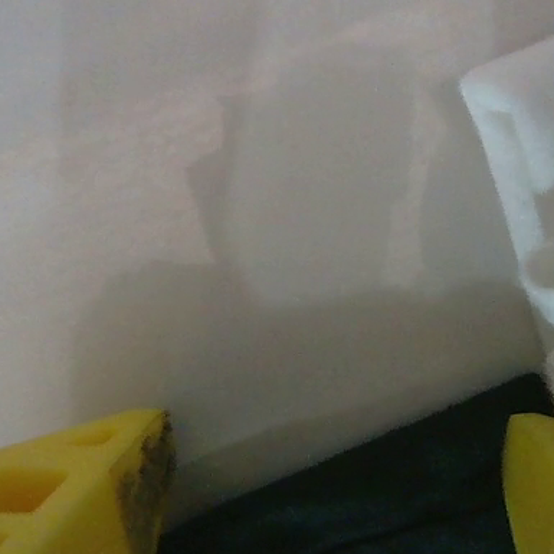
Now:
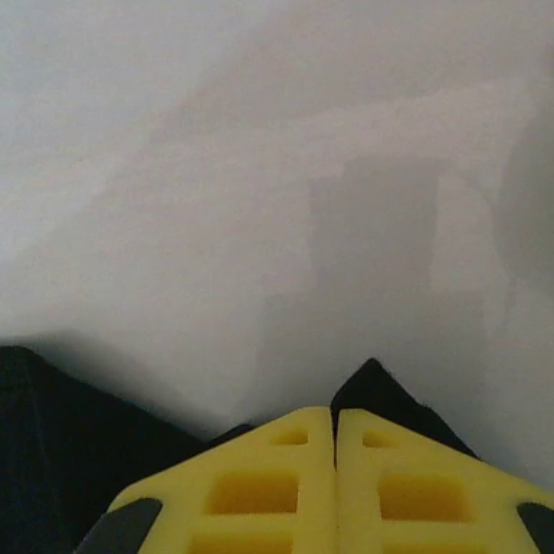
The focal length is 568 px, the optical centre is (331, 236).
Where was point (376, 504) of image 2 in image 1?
on the gripper
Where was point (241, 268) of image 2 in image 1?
hidden
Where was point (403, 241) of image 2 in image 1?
[277, 383]
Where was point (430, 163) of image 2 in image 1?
[294, 273]
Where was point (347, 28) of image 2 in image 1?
[135, 98]
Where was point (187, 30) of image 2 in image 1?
out of view
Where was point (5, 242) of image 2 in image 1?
out of view
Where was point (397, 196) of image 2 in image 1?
[257, 326]
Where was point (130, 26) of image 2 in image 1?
out of view
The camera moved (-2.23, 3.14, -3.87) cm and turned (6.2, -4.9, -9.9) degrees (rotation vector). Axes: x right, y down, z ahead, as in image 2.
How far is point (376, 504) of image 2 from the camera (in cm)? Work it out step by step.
In image 1: it moves with the camera, so can't triangulate
Depth ≈ 6.4 cm
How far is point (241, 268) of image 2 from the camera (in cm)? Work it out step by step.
In image 1: hidden, so can't triangulate
Depth ≈ 13.1 cm
